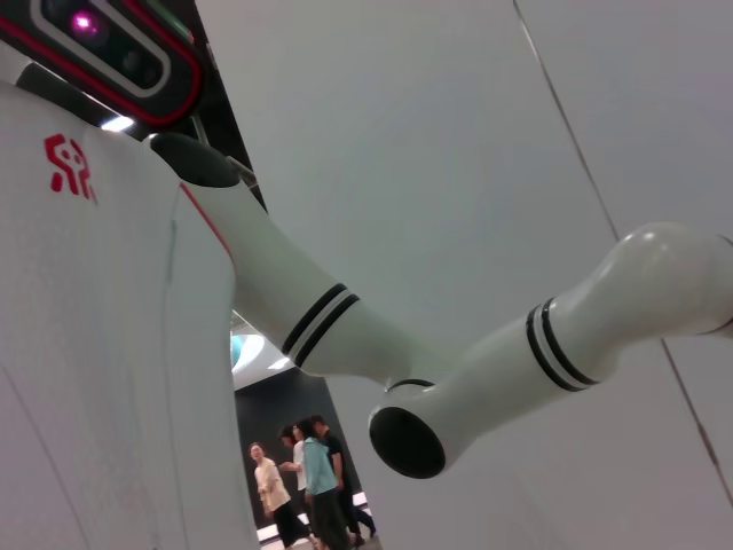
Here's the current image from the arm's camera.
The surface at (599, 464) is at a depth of 32.0 inches.
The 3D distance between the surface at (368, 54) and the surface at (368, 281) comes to 11.8 inches.
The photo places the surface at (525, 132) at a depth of 33.3 inches.
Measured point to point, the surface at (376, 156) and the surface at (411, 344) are 16.1 inches apart.
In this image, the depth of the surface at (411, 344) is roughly 22.3 inches.
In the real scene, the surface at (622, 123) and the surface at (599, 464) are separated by 15.7 inches, point to point.
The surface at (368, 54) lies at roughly 36.1 inches from the camera.
